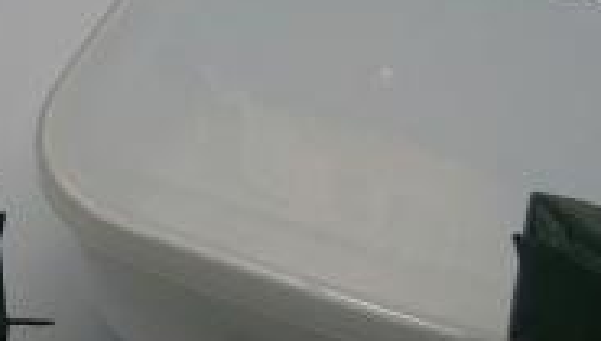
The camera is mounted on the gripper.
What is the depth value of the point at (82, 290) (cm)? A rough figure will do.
19

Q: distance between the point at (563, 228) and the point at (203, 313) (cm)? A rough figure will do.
7

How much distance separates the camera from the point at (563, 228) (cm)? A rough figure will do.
9

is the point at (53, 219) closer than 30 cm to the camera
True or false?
true

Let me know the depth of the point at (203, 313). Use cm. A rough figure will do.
14

